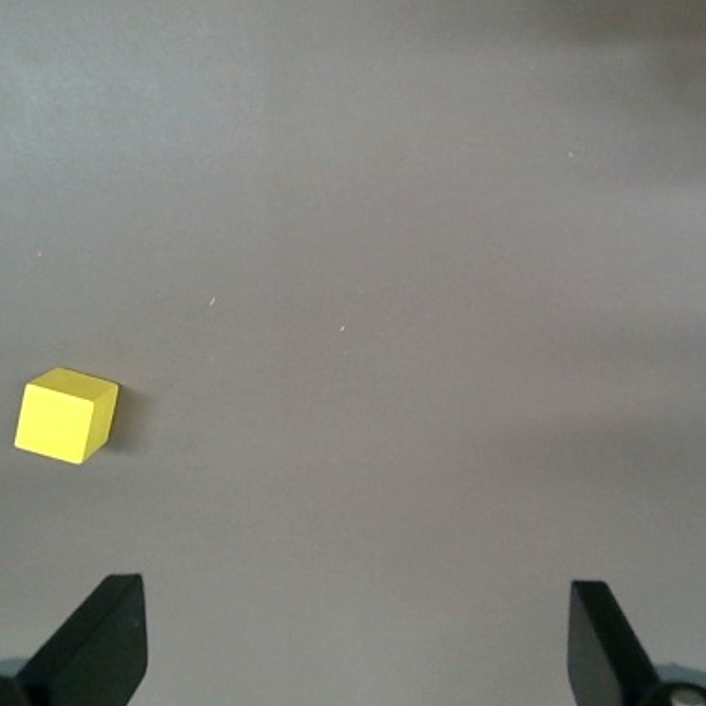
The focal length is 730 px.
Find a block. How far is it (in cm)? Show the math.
Location: (68, 406)
Edge pixels: (21, 404), (108, 425)
Apparent size = sqrt((108 - 21)^2 + (425 - 404)^2) = 89 px
Physical size: about 6.1 cm
Distance from the camera = focal length * physical size / apparent size = 730 * 6.1 / 89 = 50.0 cm
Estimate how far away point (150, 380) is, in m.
0.550
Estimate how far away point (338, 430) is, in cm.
56.0
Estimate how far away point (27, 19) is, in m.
0.495
